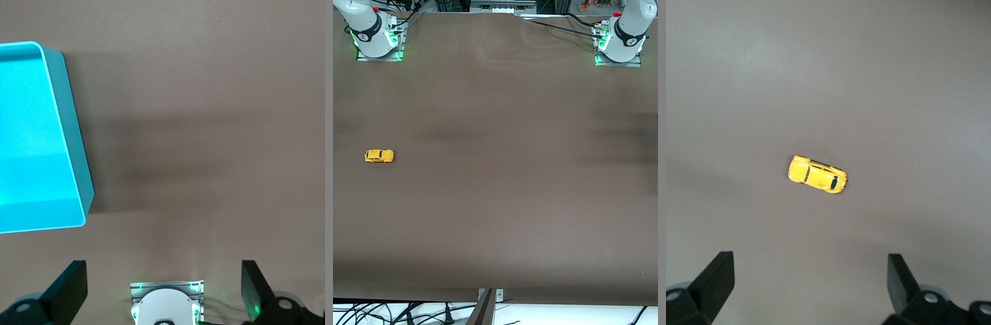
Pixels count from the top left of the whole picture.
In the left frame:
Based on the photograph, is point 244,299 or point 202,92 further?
point 202,92

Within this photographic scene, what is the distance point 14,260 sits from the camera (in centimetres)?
67.3

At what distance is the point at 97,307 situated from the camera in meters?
0.733

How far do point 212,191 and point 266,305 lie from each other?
489mm

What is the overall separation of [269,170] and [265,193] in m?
0.058

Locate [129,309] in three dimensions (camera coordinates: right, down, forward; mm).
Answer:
(-93, 414, 736)

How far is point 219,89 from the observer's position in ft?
1.650

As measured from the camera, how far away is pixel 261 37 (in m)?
0.466

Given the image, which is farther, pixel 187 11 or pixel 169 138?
pixel 169 138

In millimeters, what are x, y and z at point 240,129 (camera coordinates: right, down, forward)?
(162, -68, 532)

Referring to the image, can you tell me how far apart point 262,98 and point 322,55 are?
131 millimetres

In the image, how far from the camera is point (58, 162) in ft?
1.870

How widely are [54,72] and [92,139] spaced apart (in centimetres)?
15.9

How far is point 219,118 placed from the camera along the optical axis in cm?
52.4

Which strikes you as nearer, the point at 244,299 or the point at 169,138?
the point at 244,299

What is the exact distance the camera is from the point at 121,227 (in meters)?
0.630

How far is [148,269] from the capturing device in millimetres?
679

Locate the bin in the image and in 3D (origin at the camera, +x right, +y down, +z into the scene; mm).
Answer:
(72, 146), at (-156, -27, 467)
